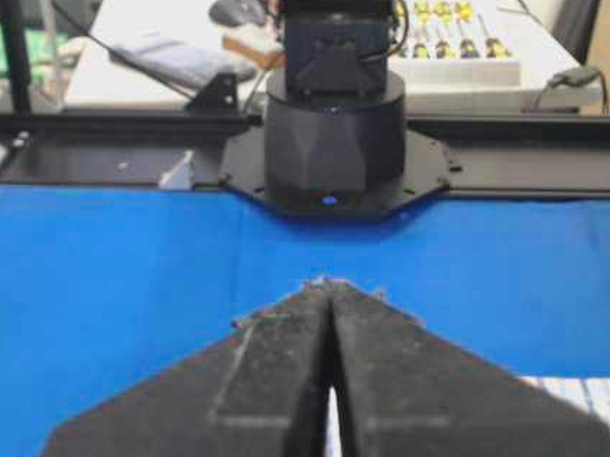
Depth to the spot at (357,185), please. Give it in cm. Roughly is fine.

That's 70 centimeters.

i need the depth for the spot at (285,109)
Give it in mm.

I'd say 674 millimeters.

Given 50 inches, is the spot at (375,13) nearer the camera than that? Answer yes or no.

yes

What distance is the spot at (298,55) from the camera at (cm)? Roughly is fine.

Its depth is about 65 centimeters.

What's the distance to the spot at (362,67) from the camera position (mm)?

653 millimeters or so.

